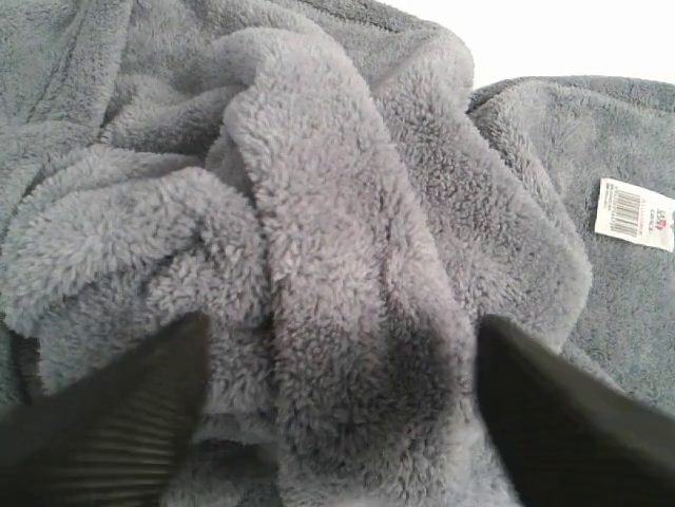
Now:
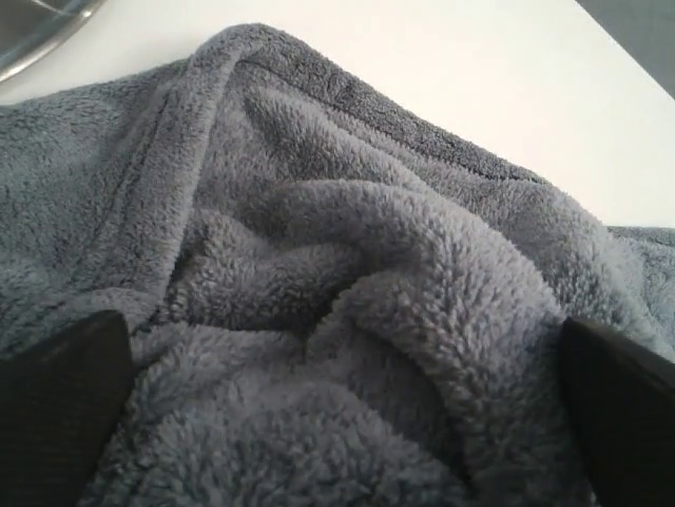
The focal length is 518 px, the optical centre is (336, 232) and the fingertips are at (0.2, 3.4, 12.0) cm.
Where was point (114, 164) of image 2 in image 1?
[62, 41]
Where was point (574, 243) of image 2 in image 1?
[415, 58]
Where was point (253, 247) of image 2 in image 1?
[171, 98]
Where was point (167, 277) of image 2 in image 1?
[98, 115]
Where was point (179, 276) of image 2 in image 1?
[110, 119]
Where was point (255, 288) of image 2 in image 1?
[163, 121]
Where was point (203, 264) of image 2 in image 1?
[126, 109]
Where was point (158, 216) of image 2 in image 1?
[89, 68]
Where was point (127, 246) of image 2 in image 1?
[66, 93]
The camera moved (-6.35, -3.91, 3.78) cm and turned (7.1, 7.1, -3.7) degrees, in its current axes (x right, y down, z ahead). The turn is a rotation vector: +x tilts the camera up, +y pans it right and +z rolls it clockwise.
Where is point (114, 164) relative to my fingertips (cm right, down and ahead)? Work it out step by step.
Same point in image 1: (62, 41)
Lens distortion: small
With the camera's turn undone = (62, 41) rotated by (-7.1, -7.1, 3.7) degrees = (-1, 80)
Parallax in x = -1 - 114 = -115 px
Pixels from centre = -1 - 336 = -337 px
Depth = (focal length * move right - pixels from centre * move ahead) / parallax = (518 * (-6.35) - (-337) * 3.78) / (-115) = (-3289.3 - (-1273.86)) / (-115) = -2015.44 / (-115) = 17.5 cm
Right of the camera = (x - centre x) * depth / focal length = (114 - 336) * 17.5 / 518 = -7.5 cm
Down from the camera = (y - centre y) * depth / focal length = (164 - 232) * 17.5 / 518 = -2.3 cm
From the fingertips = (right, down, depth) - fingertips = (-7.5, -2.3, 17.5) - (0.2, 3.4, 12.0) = (-7.7, -5.7, 5.5) cm
Would closing now pinch that exact spot? no
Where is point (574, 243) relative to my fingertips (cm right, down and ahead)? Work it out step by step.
Same point in image 1: (415, 58)
Lens distortion: small
With the camera's turn undone = (415, 58) rotated by (-7.1, -7.1, 3.7) degrees = (357, 132)
Parallax in x = 357 - 574 = -217 px
Pixels from centre = 357 - 336 = 21 px
Depth = (focal length * move right - pixels from centre * move ahead) / parallax = (518 * (-6.35) - 21 * 3.78) / (-217) = (-3289.3 - 79.38) / (-217) = -3368.68 / (-217) = 15.5 cm
Right of the camera = (x - centre x) * depth / focal length = (574 - 336) * 15.5 / 518 = 7.1 cm
Down from the camera = (y - centre y) * depth / focal length = (243 - 232) * 15.5 / 518 = 0.3 cm
From the fingertips = (right, down, depth) - fingertips = (7.1, 0.3, 15.5) - (0.2, 3.4, 12.0) = (6.9, -3.1, 3.5) cm
Would closing now pinch that exact spot? no
